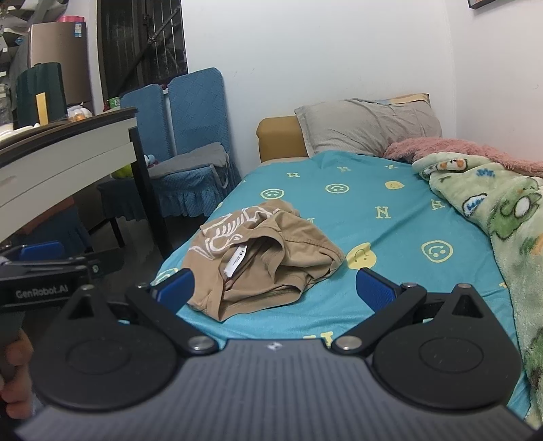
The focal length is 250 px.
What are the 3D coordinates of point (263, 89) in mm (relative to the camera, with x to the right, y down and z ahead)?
(-73, -656, 1243)

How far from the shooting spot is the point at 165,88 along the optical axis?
1.37 meters

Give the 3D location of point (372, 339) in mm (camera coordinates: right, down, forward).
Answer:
(26, 34, 58)

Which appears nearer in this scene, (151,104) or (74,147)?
(74,147)

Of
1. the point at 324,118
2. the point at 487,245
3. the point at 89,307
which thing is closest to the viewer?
the point at 89,307

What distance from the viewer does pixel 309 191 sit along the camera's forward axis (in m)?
0.77

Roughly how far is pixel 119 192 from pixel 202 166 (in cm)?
51.4

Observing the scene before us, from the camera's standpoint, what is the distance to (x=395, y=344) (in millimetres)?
52

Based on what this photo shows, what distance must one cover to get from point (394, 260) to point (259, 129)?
1.00 metres

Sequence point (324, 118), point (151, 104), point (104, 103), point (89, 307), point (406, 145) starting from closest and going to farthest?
1. point (89, 307)
2. point (406, 145)
3. point (324, 118)
4. point (151, 104)
5. point (104, 103)

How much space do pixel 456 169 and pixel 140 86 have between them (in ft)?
6.19

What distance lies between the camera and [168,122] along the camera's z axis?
141.3cm

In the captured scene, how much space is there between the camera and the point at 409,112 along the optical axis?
3.233 feet

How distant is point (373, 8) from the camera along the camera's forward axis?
0.91 meters

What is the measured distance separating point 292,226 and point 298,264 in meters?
0.07

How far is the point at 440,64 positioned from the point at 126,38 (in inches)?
82.46

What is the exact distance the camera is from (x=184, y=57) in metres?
1.26

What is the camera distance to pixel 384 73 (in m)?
1.06

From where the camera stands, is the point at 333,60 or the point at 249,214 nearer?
the point at 249,214

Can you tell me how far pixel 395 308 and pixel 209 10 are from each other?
63.40 inches

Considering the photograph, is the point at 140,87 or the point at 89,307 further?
the point at 140,87

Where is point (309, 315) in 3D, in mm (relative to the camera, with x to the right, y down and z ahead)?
(46, 149, 336)

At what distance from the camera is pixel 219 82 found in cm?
125.5
